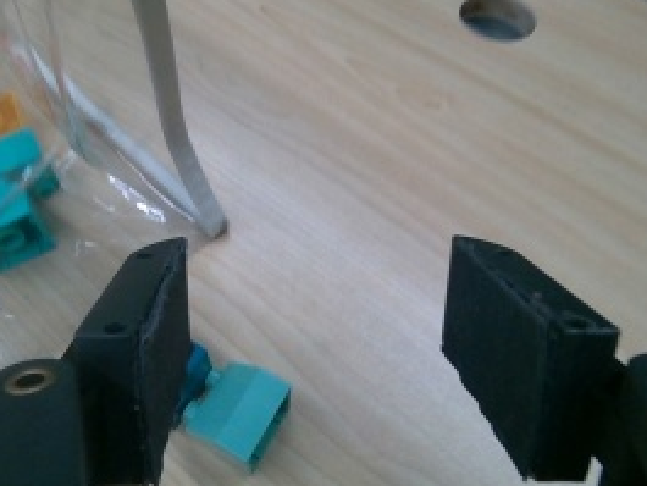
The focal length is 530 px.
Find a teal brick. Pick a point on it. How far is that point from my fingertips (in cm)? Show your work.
Where the fingertips would meet: at (314, 280), depth ≈ 11.2 cm
Teal brick: at (235, 409), depth ≈ 18.8 cm
Ahead = object depth - fingertip depth = 18.8 - 11.2 = 7.6 cm
Right of the fingertips ≈ -2.2 cm
Down from the fingertips ≈ 5.1 cm
Straight-line distance = √(ahead² + right² + down²) = √(7.6² + (-2.2)² + 5.1²) = 9.4 cm
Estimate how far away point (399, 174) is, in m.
0.28
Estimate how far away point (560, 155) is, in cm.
28.6
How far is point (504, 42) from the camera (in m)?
0.34
